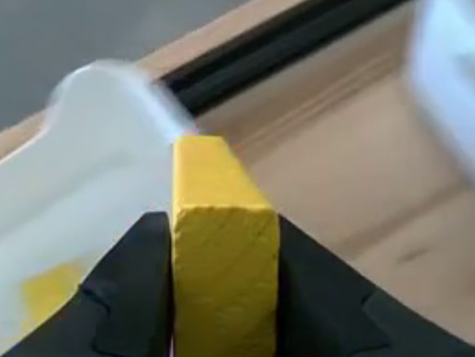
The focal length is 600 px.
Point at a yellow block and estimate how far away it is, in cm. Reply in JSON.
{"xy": [225, 236], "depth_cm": 8.2}
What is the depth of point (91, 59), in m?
1.369
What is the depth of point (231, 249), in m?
0.082
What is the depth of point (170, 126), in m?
0.221
